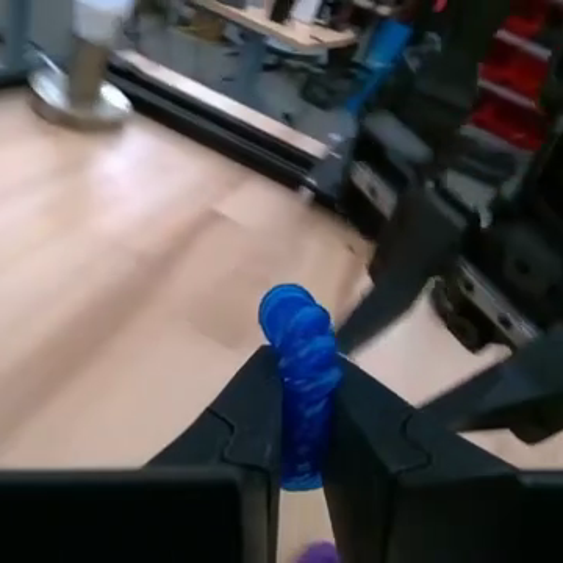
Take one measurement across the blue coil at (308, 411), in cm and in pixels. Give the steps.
True span ~ 4.0 cm
Endpoints: (292, 285), (319, 486)
Span in the image = sqrt((319 - 292)**2 + (486 - 285)**2) = 203 px
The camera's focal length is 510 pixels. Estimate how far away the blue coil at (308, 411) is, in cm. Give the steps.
Distance = focal length * true span / span in the image = 510 * 4.0 / 203 = 10.0 cm
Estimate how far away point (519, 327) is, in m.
0.194
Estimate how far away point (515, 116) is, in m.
3.421
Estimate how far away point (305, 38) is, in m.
1.692
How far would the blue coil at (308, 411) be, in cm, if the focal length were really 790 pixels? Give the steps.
Distance = focal length * true span / span in the image = 790 * 4.0 / 203 = 15.6 cm
